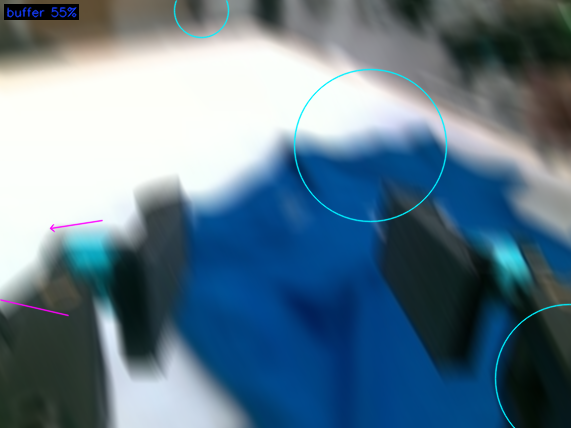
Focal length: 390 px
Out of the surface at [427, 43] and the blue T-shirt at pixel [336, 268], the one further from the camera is the surface at [427, 43].
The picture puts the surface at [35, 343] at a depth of 5.4 centimeters.
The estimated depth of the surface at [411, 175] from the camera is 36.8 centimeters.
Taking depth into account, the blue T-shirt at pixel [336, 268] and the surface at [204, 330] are 10.2 centimeters apart.
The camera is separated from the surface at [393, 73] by 284.8 centimeters.
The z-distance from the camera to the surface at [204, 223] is 24.4 centimeters.
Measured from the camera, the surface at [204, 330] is 19.2 centimeters away.
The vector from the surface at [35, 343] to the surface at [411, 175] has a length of 35.3 centimeters.
